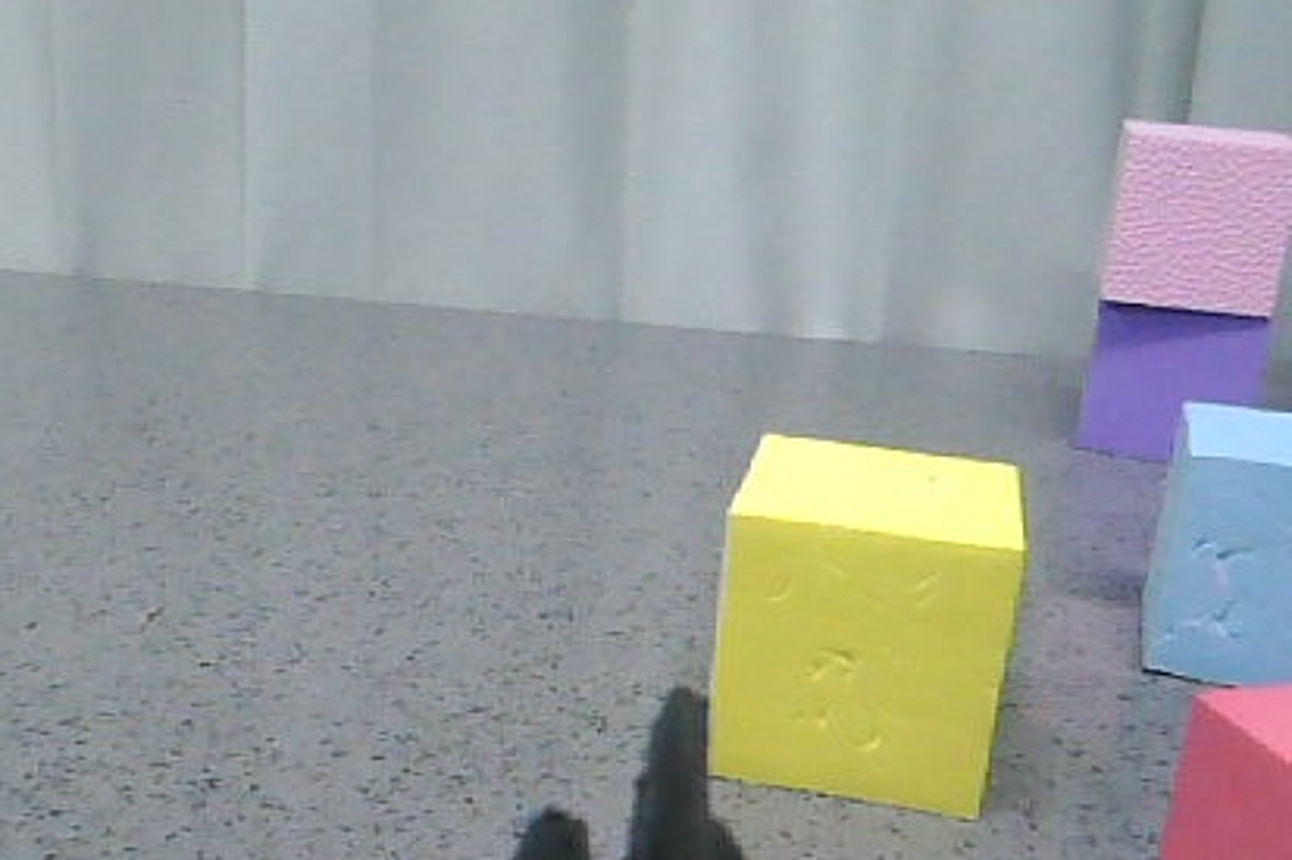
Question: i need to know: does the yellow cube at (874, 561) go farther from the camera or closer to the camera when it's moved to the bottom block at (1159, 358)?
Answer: farther

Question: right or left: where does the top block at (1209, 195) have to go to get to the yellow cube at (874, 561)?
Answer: left

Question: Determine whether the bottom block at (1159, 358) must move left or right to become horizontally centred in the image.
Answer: left

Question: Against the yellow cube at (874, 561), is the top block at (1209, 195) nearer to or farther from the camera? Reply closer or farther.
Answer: farther

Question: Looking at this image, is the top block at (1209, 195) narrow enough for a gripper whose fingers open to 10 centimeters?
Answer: yes

